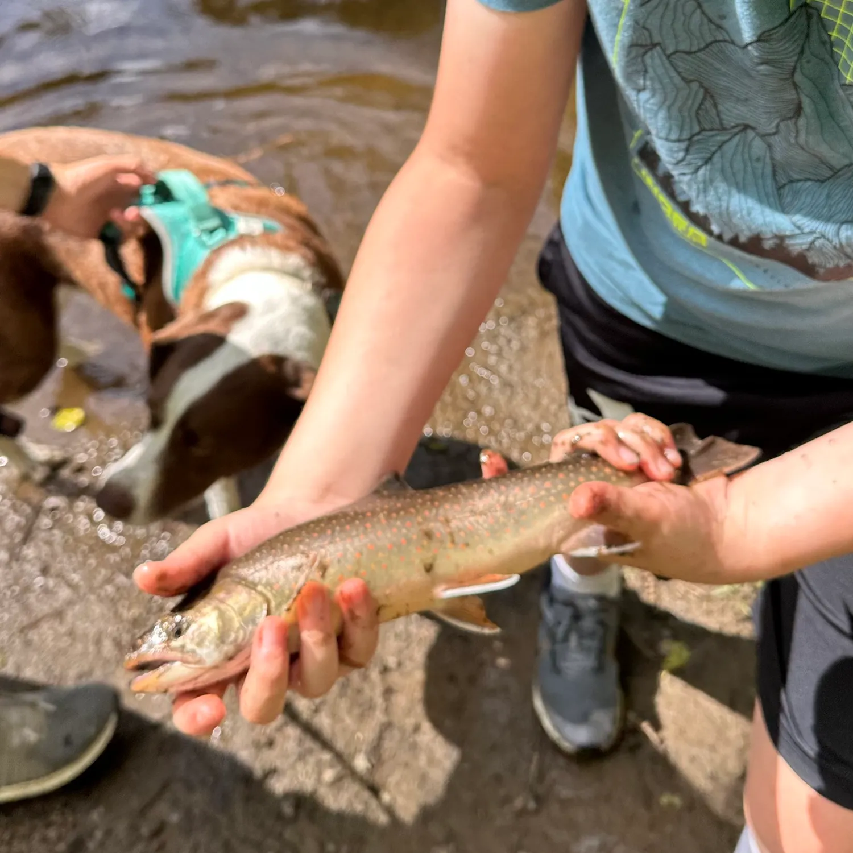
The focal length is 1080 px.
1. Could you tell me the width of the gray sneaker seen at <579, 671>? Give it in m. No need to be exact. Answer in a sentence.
The width of the gray sneaker seen at <579, 671> is 0.1 m.
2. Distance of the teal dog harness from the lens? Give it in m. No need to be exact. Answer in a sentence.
In this image, the depth of the teal dog harness is roughly 1.2 m.
